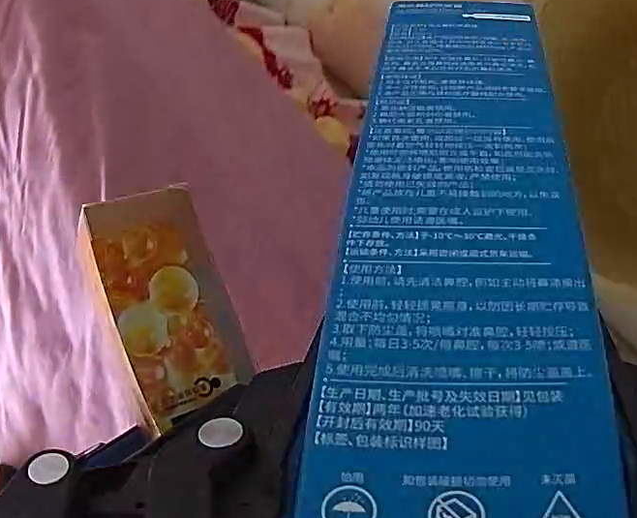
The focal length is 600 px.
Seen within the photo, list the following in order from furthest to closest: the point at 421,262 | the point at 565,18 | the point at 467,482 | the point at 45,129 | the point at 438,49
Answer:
the point at 565,18
the point at 45,129
the point at 438,49
the point at 421,262
the point at 467,482

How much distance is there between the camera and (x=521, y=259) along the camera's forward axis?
0.097 m

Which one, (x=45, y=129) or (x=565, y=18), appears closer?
(x=45, y=129)

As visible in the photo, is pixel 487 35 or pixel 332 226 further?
pixel 332 226

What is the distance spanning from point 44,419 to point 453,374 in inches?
17.52

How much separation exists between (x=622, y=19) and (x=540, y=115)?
484 millimetres

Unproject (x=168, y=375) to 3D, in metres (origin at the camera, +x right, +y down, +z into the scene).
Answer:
(-0.043, 0.033, 0.163)

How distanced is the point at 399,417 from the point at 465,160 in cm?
5.7

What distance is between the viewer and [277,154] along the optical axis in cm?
46.0

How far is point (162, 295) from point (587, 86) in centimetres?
55.2

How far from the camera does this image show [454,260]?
0.100 m

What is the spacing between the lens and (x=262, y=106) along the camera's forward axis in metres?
0.506

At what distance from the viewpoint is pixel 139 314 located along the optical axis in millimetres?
163

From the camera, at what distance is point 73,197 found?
1.221 ft

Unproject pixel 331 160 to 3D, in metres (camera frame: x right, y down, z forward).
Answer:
(0.010, -0.082, 0.490)

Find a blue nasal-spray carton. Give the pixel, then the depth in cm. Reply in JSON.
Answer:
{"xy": [463, 345], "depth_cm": 8.8}

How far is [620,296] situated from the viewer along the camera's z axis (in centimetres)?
38.8

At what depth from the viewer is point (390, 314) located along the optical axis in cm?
9.5
